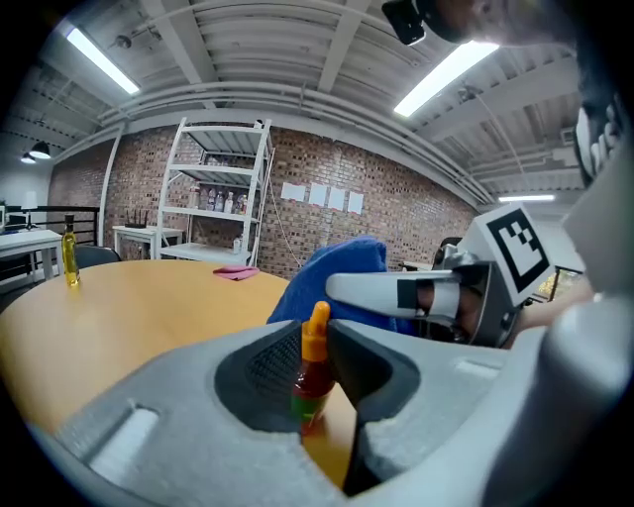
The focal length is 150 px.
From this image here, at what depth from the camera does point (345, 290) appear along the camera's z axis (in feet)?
0.38

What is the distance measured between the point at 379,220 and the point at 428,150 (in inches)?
60.64

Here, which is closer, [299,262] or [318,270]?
[318,270]

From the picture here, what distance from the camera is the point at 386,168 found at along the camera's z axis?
2.08 m

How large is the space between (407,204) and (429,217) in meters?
0.61

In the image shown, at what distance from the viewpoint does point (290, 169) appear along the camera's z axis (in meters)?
1.82

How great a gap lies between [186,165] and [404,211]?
296.6 cm

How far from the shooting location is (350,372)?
0.07 meters

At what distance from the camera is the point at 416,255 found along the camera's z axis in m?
2.42

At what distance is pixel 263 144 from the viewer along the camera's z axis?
3.804 ft

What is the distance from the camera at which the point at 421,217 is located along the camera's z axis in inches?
92.12

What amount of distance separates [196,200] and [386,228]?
254.8cm

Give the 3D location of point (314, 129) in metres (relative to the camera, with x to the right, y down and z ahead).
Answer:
(-0.030, -1.739, 1.779)

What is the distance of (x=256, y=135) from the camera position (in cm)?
119.1

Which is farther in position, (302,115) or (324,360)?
(302,115)

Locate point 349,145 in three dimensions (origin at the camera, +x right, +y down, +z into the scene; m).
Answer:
(0.482, -1.579, 1.919)

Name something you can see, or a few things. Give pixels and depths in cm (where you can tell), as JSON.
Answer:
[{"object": "blue cloth", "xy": [347, 257], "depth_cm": 13.3}, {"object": "small sauce bottle", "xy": [312, 371]}]

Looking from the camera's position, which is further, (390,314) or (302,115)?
(302,115)
